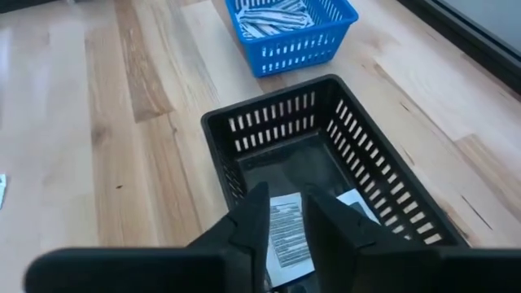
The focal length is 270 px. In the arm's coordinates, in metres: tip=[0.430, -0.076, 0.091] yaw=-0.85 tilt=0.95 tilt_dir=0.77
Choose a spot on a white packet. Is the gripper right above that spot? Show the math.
White packet: pixel (286, 232)
Going straight down, the gripper lands at: (284, 246)
Gap right in the image: about 0.004 m
Gap up in the image: about 0.010 m
Image right, in the arm's axes = (cos(yaw), sin(yaw)) = (cos(-0.85), sin(-0.85)) = (0.660, -0.751)
Image up, in the arm's axes = (-sin(yaw), cos(yaw)) = (0.751, 0.660)
Move = gap right * image right + gap up * image up = 0.004 * (0.660, -0.751) + 0.010 * (0.751, 0.660) = (0.010, 0.004) m
Goal = tip + move = (0.430, -0.076) + (0.010, 0.004) = (0.440, -0.072) m
Distance to move = sqrt(0.010^2 + 0.004^2) = 0.011 m
Lined up (within 0.02 m)? 0.011 < 0.02, so yes
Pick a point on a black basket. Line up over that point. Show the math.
Black basket: pixel (383, 183)
Going straight down, the gripper lands at: (284, 246)
Gap right in the image: about 0.070 m
Gap up in the image: about 0.036 m
Image right, in the arm's axes = (cos(yaw), sin(yaw)) = (cos(-0.85), sin(-0.85)) = (0.660, -0.751)
Image up, in the arm's axes = (-sin(yaw), cos(yaw)) = (0.751, 0.660)
Move = gap right * image right + gap up * image up = 0.070 * (0.660, -0.751) + 0.036 * (0.751, 0.660) = (0.073, -0.029) m
Goal = tip + move = (0.430, -0.076) + (0.073, -0.029) = (0.503, -0.105) m
Distance to move = sqrt(0.073^2 + (-0.029)^2) = 0.079 m
Lined up before moving (within 0.02 m)? 0.079 >= 0.02, so no
